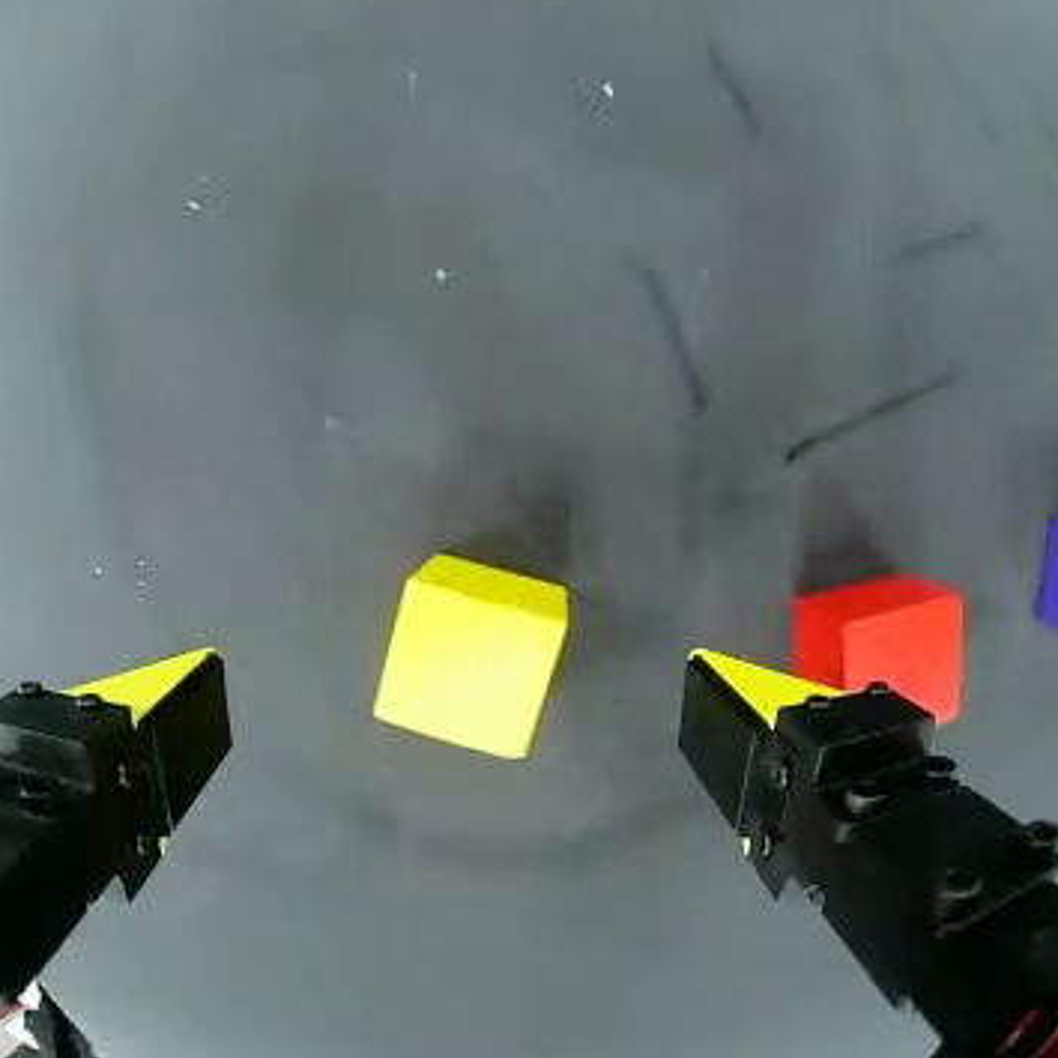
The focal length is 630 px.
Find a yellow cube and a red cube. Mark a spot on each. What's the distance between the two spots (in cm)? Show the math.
Yellow cube: at (479, 632), depth ≈ 11.1 cm
Red cube: at (898, 632), depth ≈ 9.8 cm
Gap in the image plane ≈ 8.1 cm
Depth gap = 11.1 - 9.8 = 1.3 cm
Straight-line distance = √(gap in the image plane² + depth gap²) = √(8.1² + 1.3²) = 8.2 cm
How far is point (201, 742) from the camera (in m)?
0.090
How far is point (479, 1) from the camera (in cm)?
15.0
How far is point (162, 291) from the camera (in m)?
0.160
